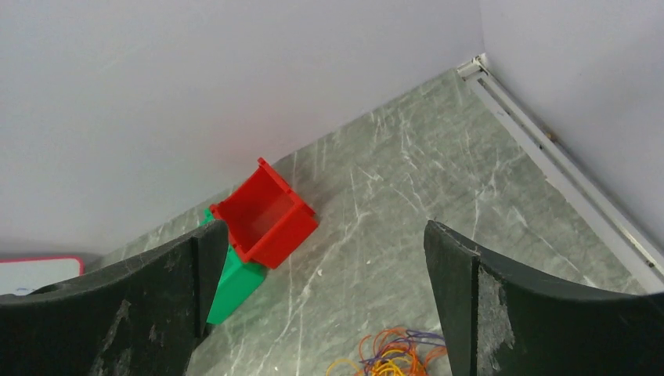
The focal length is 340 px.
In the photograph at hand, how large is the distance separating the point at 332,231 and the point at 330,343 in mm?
163

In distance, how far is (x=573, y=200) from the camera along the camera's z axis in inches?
16.43

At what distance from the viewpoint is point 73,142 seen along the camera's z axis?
20.74 inches

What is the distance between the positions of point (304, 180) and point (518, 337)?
0.553 metres

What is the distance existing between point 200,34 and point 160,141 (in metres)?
0.203

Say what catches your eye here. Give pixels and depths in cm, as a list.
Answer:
- open red plastic bin [262,219]: 60.9 cm

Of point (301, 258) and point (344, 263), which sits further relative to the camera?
point (301, 258)

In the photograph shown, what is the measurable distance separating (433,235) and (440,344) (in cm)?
32.4

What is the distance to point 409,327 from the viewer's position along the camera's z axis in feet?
1.383

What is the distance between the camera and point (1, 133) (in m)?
0.488

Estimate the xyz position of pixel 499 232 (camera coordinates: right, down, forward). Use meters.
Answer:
(0.208, 0.059, 0.434)

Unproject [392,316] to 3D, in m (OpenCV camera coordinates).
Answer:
(0.070, 0.167, 0.435)

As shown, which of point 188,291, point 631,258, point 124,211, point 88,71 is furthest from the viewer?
point 124,211

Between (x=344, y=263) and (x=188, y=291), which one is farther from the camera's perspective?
(x=344, y=263)

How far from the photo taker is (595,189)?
42.5cm

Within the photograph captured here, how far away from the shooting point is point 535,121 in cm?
52.1

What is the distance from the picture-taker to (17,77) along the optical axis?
438 millimetres

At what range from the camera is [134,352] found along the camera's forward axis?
81 mm
